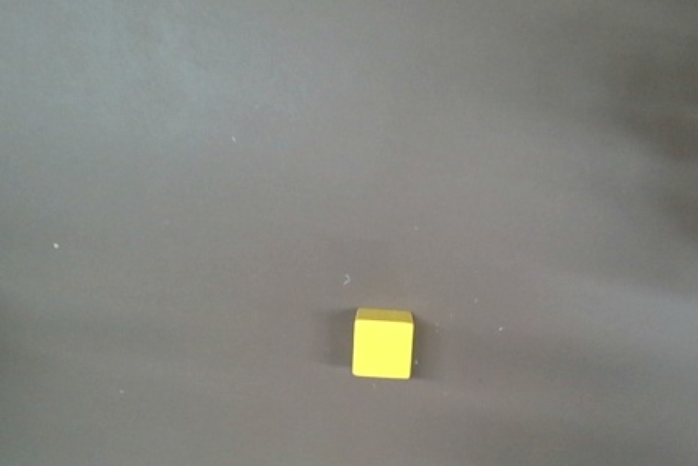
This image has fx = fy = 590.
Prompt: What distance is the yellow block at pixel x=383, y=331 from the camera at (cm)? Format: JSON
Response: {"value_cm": 49.4}

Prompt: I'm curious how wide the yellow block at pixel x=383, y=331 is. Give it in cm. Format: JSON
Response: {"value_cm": 4.9}

